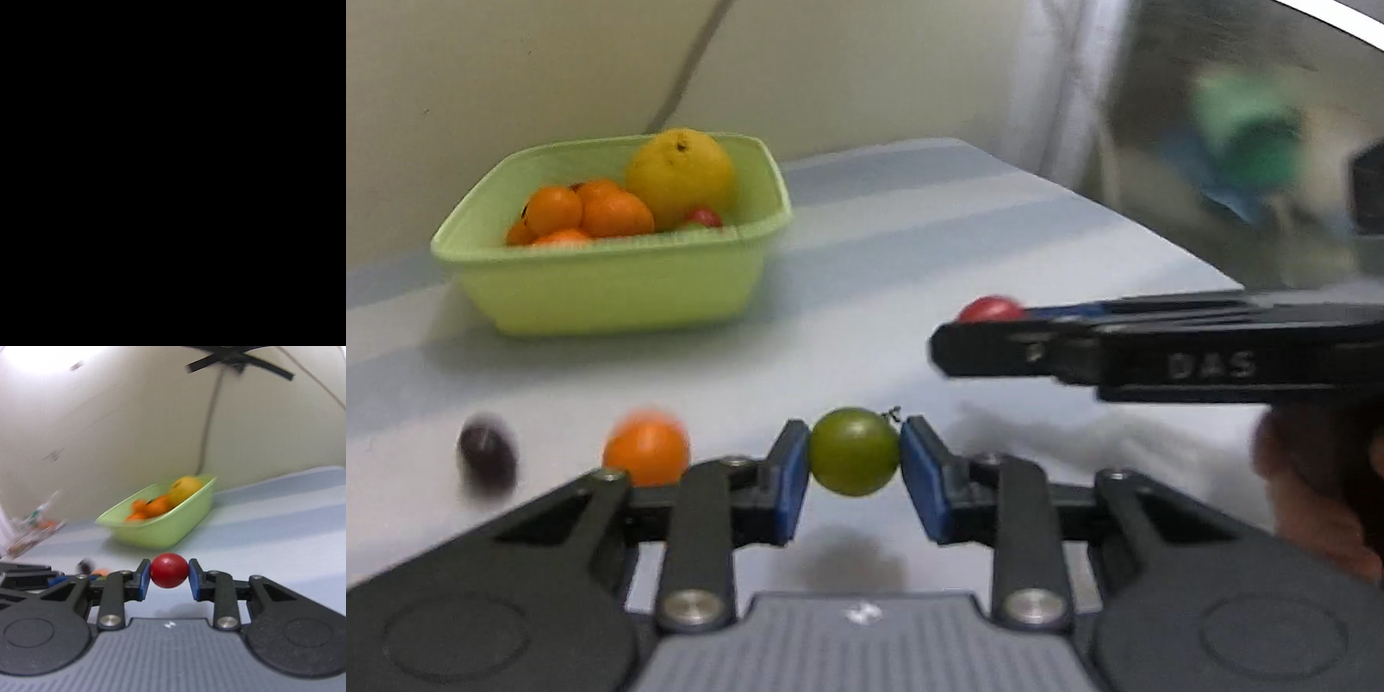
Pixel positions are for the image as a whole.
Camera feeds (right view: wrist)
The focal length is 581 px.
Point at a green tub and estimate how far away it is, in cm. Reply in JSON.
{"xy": [617, 286], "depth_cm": 23.2}
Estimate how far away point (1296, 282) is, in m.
0.458
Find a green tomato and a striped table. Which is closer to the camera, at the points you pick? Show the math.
Green tomato: pixel (854, 449), depth ≈ 14.2 cm
Striped table: pixel (1007, 232), depth ≈ 39.5 cm
Comparison: 14.2 < 39.5
Closer to the camera: green tomato
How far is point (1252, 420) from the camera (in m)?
0.250
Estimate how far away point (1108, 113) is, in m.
0.577
